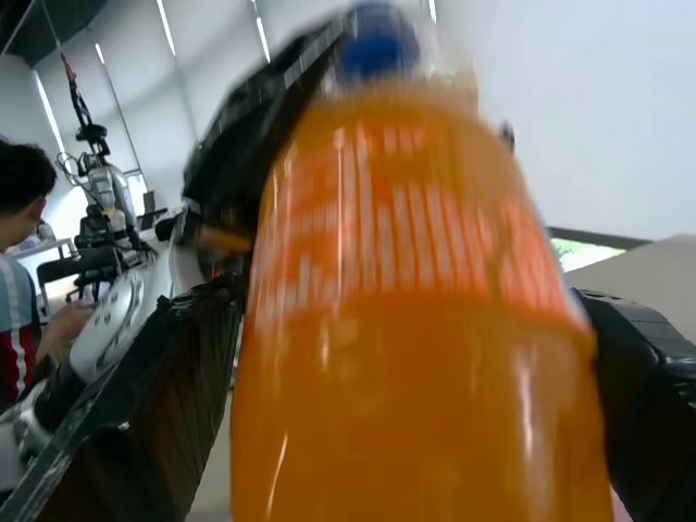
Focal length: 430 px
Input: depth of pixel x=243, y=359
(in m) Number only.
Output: 0.071
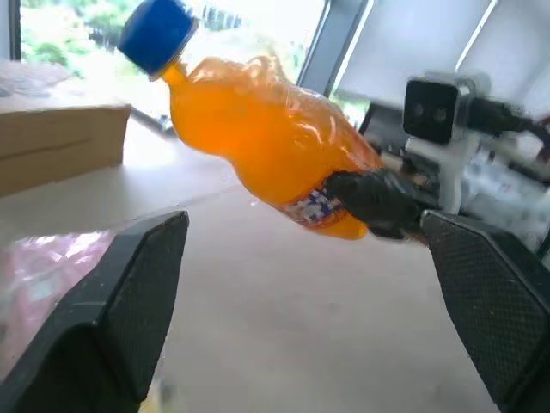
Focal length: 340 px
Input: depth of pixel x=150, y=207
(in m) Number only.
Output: 0.417
